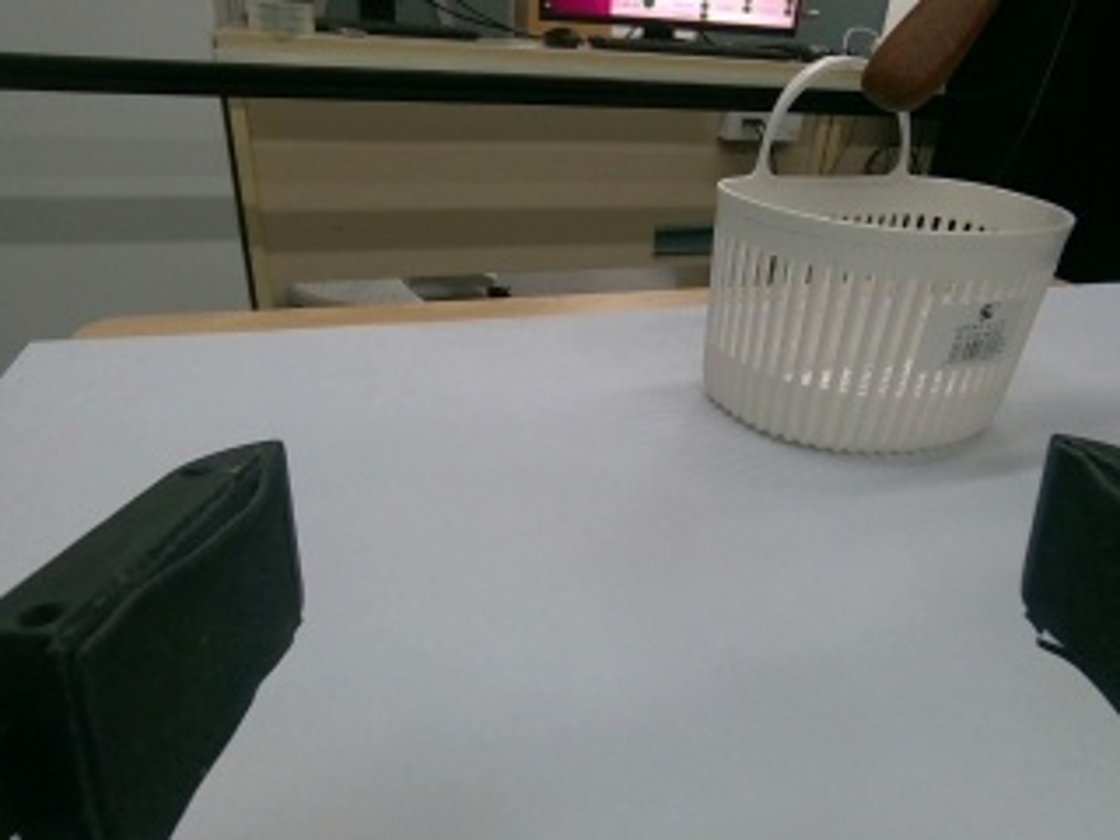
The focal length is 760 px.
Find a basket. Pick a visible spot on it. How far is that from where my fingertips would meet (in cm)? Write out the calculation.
Where the fingertips would meet: at (646, 470), depth: about 11.4 cm
Basket: at (883, 271), depth: about 28.8 cm
Forward = object depth - fingertip depth = 28.8 - 11.4 = 17.4 cm
Right of the fingertips: about 10.5 cm
Down from the fingertips: about -6.4 cm
Total distance = sqrt(forward^2 + right^2 + down^2) = sqrt(17.4^2 + 10.5^2 + (-6.4)^2) = 21.3 cm
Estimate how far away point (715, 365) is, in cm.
35.9
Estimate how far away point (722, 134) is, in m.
1.531
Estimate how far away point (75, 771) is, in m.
0.056
